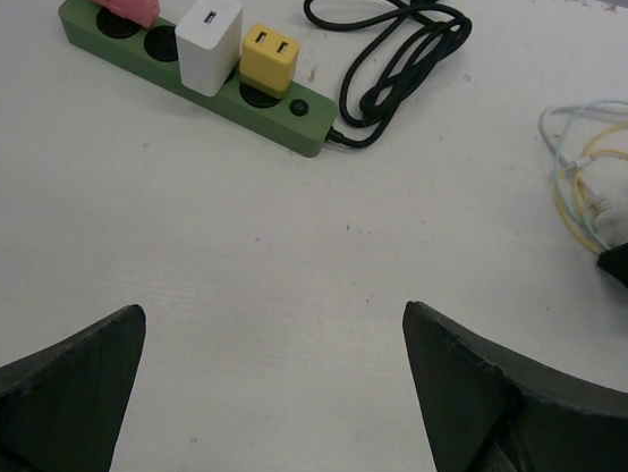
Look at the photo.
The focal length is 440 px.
In a NumPy image array indexed as img[row, col] with row 0 at the top, is the row index of the white charger smaller than that of the green power strip?
A) yes
B) no
A
With scissors working up from the picture's bottom, which of the white charger or the green power strip do they reach first?
A) the green power strip
B) the white charger
A
